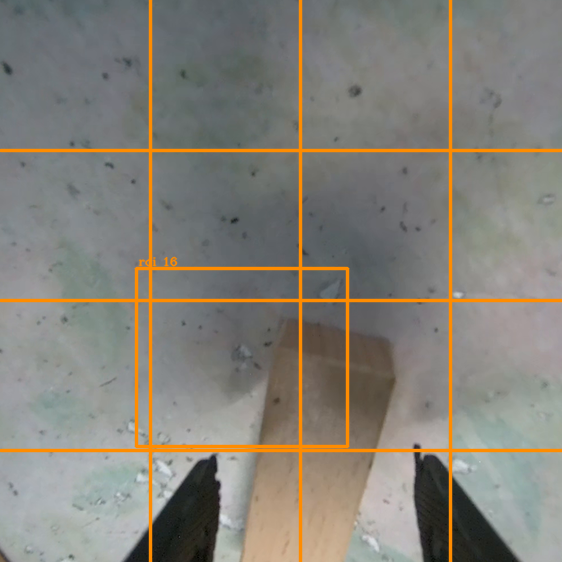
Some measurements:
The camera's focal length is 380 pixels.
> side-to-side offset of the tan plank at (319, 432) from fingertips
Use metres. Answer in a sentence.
Centering the tool tip on the tan plank at (319, 432) calls for a sideways translation of 0.002 meters to the right.
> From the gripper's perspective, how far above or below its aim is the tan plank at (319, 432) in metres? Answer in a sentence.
In the wrist camera image, the vertical offset of the tan plank at (319, 432) from the gripper's pointing line is 0.012 meters up.
